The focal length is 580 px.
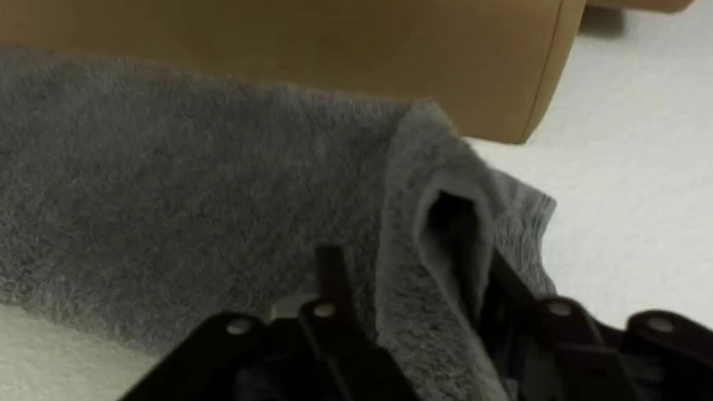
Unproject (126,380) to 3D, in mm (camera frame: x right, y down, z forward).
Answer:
(-119, 93, 286)

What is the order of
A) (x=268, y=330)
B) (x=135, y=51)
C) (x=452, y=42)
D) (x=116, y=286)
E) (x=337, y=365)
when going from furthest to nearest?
(x=135, y=51) > (x=452, y=42) > (x=116, y=286) > (x=268, y=330) > (x=337, y=365)

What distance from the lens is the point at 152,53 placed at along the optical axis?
46.6cm

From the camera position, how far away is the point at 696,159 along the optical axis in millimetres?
447

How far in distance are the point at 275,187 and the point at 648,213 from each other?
0.28m

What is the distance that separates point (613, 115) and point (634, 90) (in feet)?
0.15

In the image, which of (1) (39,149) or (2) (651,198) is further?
(2) (651,198)

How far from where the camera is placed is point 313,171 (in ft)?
0.83

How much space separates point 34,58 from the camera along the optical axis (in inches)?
12.92

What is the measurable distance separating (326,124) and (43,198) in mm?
132

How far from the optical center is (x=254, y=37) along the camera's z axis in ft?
1.42

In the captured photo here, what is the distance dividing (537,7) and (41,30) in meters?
0.40

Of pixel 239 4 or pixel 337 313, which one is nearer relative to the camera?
pixel 337 313

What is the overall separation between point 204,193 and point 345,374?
0.17 m

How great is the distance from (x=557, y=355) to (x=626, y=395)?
0.043 ft

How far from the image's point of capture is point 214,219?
24.0 centimetres

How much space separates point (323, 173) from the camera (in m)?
0.25

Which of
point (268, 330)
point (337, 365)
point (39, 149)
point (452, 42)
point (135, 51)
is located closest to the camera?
point (337, 365)

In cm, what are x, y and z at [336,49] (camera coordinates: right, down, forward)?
(-1.5, -10.8, 42.4)

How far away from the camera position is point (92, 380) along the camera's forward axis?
0.28 m

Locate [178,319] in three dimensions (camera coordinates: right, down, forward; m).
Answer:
(-0.068, 0.045, 0.213)

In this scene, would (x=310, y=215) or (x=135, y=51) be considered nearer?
(x=310, y=215)

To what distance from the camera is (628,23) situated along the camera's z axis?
59.8 cm
